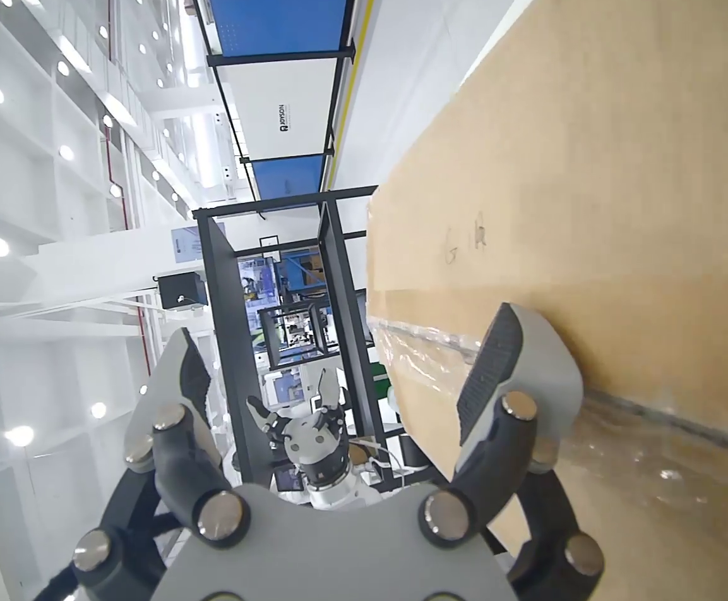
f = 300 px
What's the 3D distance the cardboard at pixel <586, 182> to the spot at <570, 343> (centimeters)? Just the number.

5

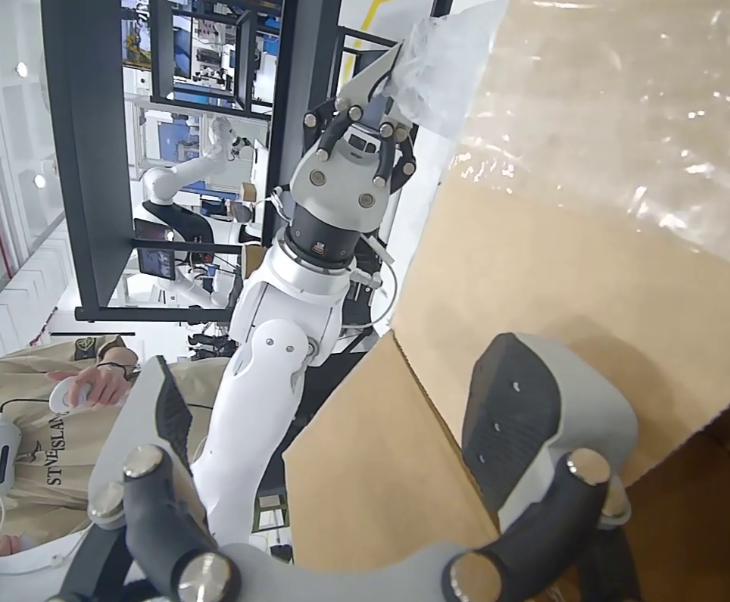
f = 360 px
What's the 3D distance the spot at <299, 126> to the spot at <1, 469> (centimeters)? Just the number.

81

